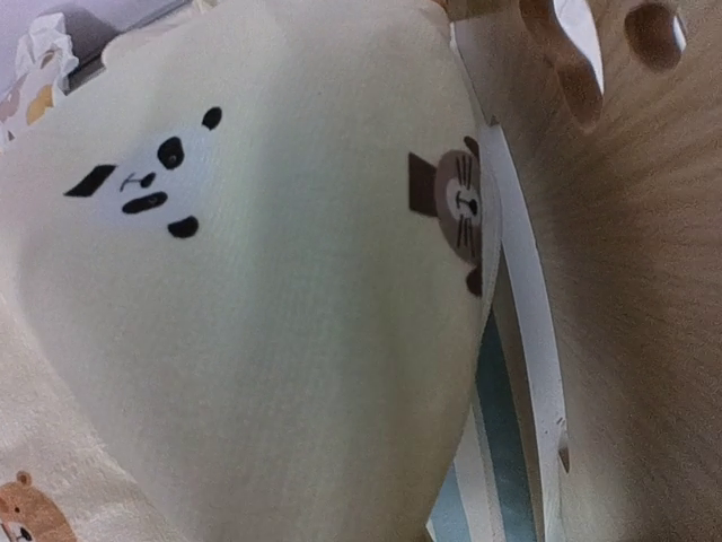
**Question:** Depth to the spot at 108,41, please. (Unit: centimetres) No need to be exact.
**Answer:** 34 cm or so.

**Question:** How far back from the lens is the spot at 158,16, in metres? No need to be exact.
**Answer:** It's about 0.34 m away.

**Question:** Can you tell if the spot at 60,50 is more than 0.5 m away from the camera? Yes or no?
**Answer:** No.

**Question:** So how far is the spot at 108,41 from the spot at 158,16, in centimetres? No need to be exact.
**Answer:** Around 7 cm, point to point.

